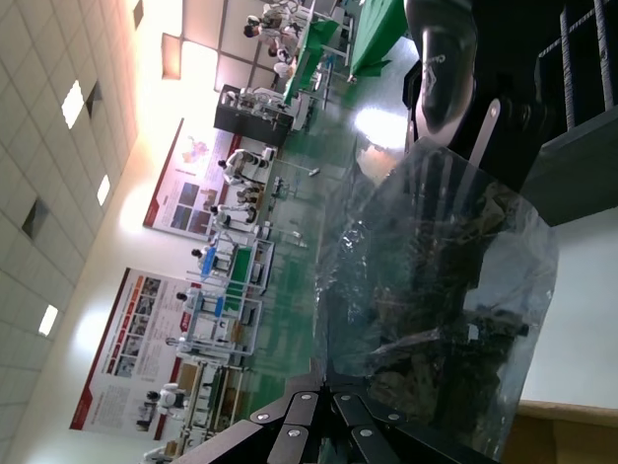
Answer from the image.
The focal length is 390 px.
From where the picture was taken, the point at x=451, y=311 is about 0.2 m away.
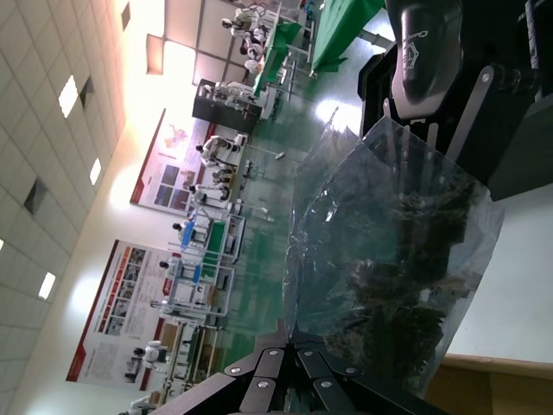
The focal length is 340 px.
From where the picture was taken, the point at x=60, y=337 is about 6.6 m away.
